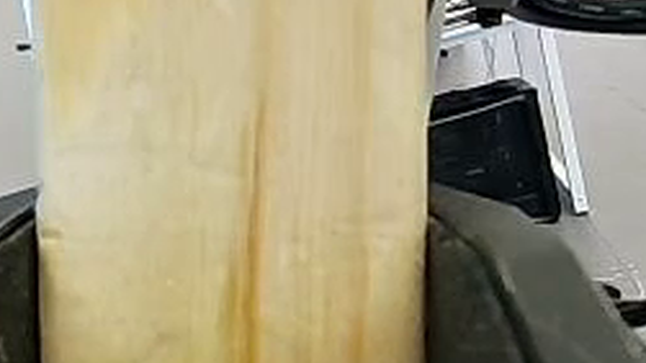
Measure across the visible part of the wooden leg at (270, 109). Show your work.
Physical size ~ 4.0 cm
Edges: (42, 111), (425, 109)
Apparent size = sqrt((425 - 42)**2 + (111 - 109)**2) = 383 px
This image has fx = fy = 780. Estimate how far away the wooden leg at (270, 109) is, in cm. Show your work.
Depth = focal length * physical size / apparent size = 780 * 4.0 / 383 = 8.1 cm
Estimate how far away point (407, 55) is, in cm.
7.9
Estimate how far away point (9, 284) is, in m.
0.076
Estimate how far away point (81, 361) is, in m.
0.081
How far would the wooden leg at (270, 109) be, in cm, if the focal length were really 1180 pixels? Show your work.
Depth = focal length * physical size / apparent size = 1180 * 4.0 / 383 = 12.3 cm
